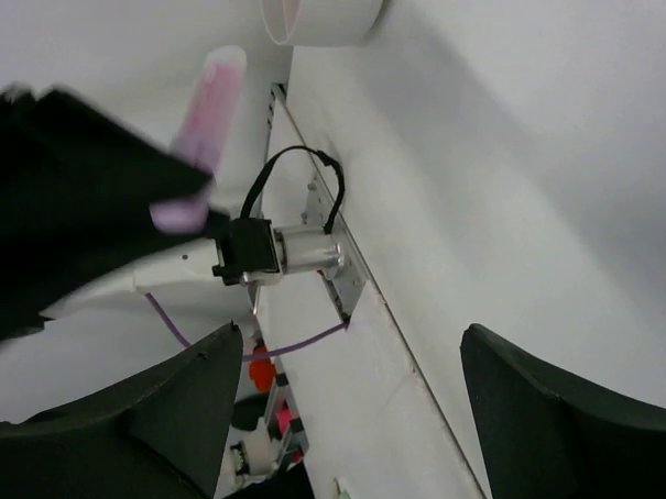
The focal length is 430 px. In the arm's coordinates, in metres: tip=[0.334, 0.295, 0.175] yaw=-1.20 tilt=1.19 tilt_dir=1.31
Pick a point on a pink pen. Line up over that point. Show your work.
Pink pen: pixel (199, 142)
Going straight down, the gripper lands at: (662, 266)
Gap right in the image ≈ -0.101 m
Gap up in the image ≈ 0.064 m
Image right, in the arm's axes = (cos(yaw), sin(yaw)) = (cos(-1.20), sin(-1.20)) = (0.362, -0.932)
Image up, in the arm's axes = (-sin(yaw), cos(yaw)) = (0.932, 0.362)
Move = gap right · image right + gap up · image up = -0.101 · (0.362, -0.932) + 0.064 · (0.932, 0.362) = (0.023, 0.117) m
Goal = tip + move = (0.334, 0.295) + (0.023, 0.117) = (0.357, 0.412) m
Length of the move = √(0.023² + 0.117²) = 0.119 m
Lined up already (within 0.02 m)? 0.119 ≥ 0.02, so no
